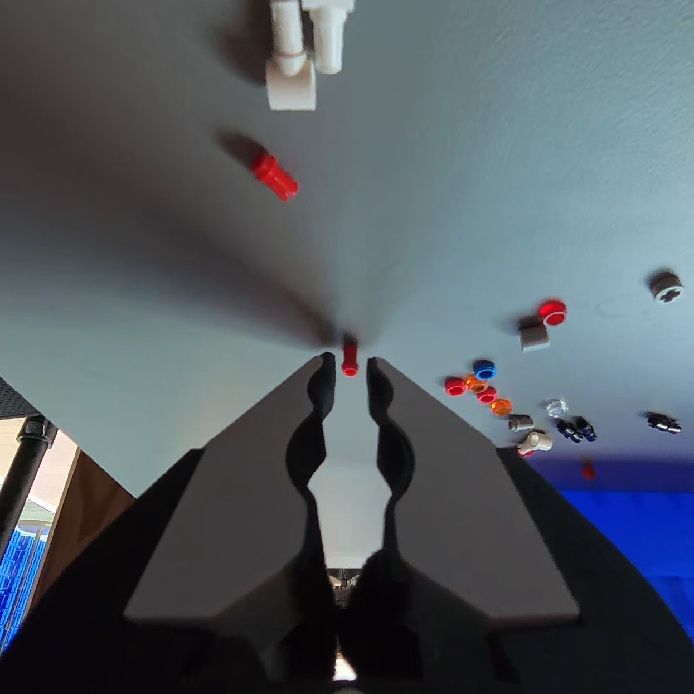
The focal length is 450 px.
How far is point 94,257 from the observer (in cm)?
12.6

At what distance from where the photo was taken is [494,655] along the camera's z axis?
2.17 inches

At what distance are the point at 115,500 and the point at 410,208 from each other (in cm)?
63.9

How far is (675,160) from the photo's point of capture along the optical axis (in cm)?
10.4

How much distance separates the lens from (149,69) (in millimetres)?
92

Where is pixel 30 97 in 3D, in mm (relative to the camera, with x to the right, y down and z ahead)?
(-61, -47, 96)

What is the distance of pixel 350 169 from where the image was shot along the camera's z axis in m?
0.106

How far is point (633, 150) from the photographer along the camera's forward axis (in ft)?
0.336

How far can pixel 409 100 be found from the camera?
3.75 inches

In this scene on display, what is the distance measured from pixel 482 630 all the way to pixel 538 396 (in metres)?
0.136

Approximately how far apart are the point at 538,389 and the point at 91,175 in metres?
0.157

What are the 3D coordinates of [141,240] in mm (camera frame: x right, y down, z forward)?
(-52, -26, 122)

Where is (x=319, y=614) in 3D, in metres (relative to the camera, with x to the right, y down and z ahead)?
(-0.009, 0.091, 0.141)

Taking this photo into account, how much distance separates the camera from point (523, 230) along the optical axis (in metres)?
0.118

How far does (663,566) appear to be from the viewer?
226 millimetres

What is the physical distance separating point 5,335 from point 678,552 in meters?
0.328
